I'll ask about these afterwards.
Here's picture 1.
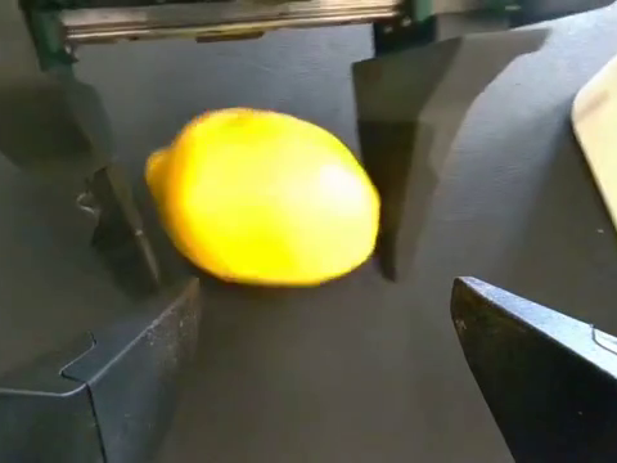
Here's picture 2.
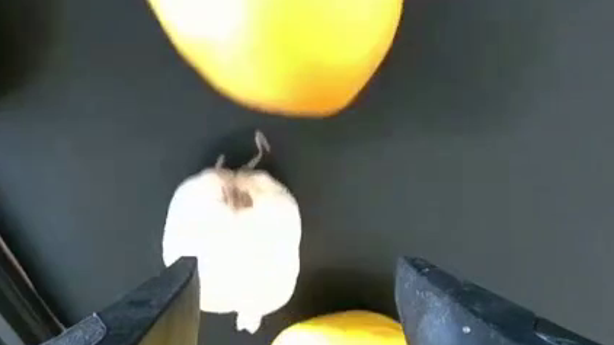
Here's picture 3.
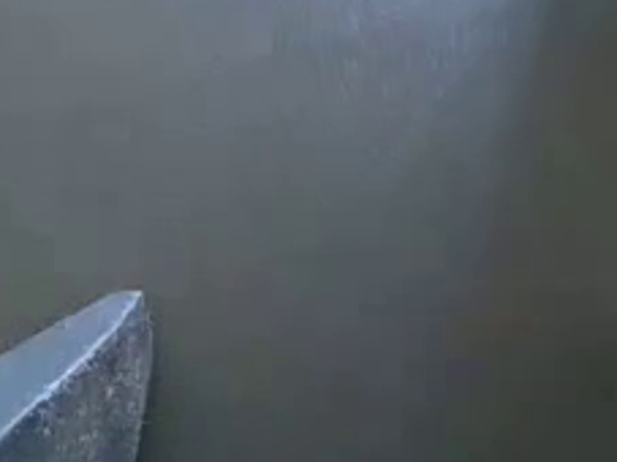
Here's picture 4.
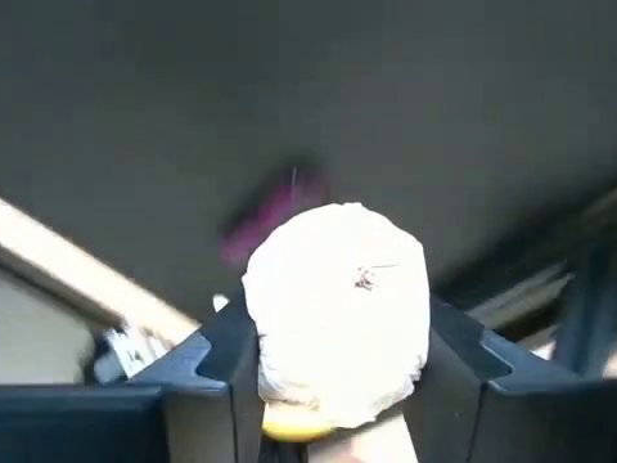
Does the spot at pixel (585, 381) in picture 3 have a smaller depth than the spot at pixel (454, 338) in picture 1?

yes

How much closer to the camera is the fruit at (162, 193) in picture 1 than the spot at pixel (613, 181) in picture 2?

39 mm

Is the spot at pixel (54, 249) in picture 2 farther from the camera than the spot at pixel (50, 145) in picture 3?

yes

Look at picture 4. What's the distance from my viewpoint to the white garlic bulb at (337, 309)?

approximately 75 mm

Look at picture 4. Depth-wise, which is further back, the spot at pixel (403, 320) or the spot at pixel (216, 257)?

the spot at pixel (216, 257)

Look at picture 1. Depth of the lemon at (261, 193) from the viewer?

approximately 111 mm

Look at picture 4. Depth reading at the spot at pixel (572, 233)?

approximately 229 mm

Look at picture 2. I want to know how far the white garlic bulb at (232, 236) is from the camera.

approximately 131 mm

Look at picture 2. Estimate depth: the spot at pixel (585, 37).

approximately 134 mm

